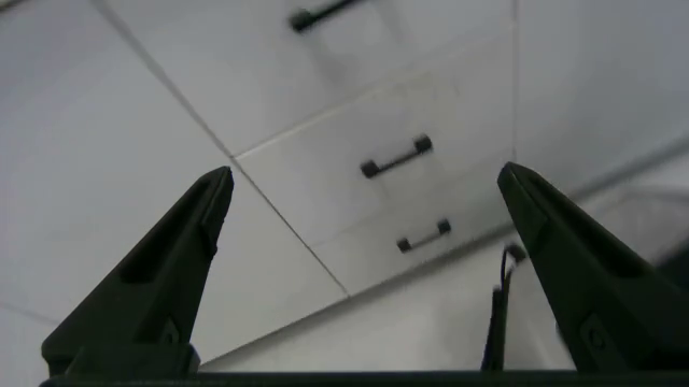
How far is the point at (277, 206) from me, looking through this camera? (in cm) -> 49.5 cm.
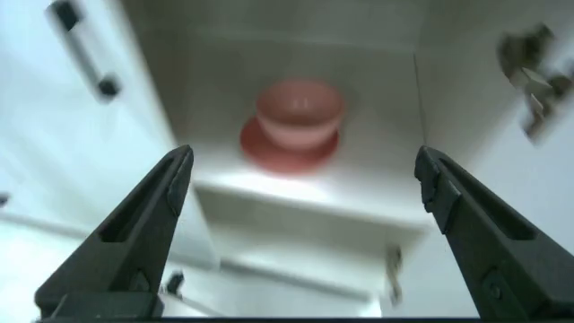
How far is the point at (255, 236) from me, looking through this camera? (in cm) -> 70.8 cm.
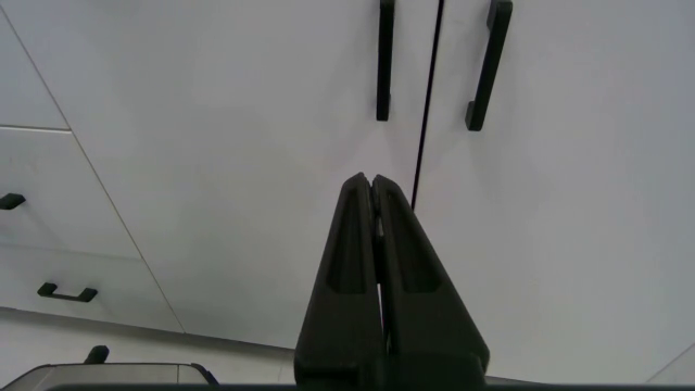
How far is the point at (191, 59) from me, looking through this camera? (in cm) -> 30.6 cm.
